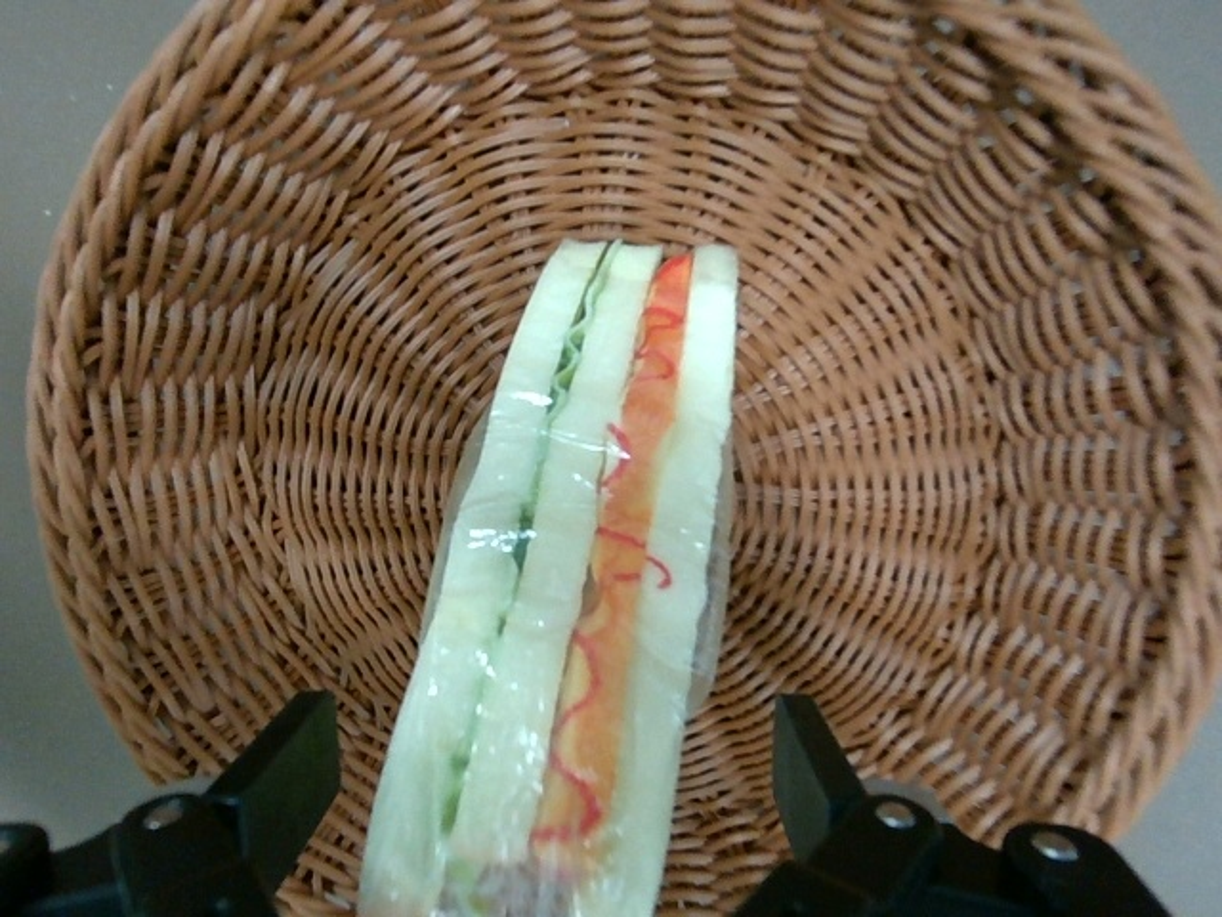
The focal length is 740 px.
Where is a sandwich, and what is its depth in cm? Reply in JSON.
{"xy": [592, 614], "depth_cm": 13.3}
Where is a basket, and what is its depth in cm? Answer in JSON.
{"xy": [919, 381], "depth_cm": 20.4}
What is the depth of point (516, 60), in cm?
18.7
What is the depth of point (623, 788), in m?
0.12
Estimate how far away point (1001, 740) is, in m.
0.20
